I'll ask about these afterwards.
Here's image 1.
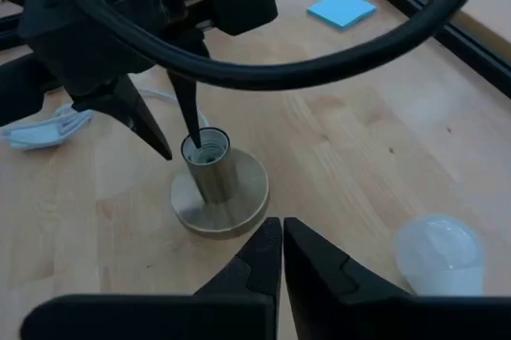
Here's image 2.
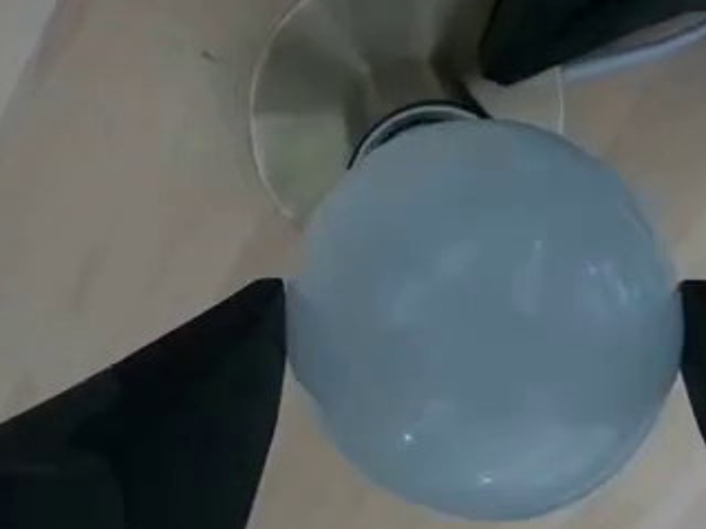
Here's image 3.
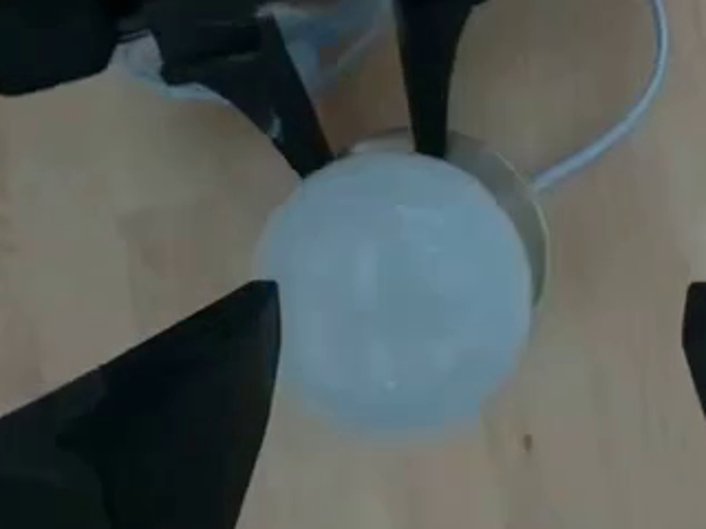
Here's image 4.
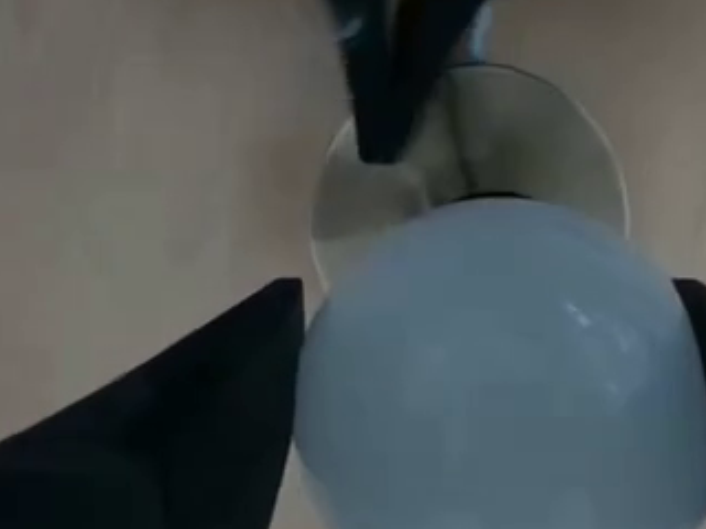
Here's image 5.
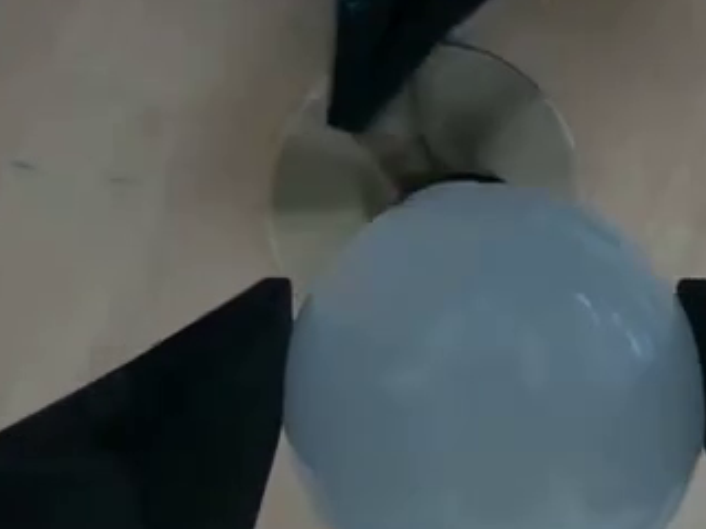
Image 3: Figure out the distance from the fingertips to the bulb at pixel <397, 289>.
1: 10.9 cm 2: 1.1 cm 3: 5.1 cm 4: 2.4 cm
3: 5.1 cm
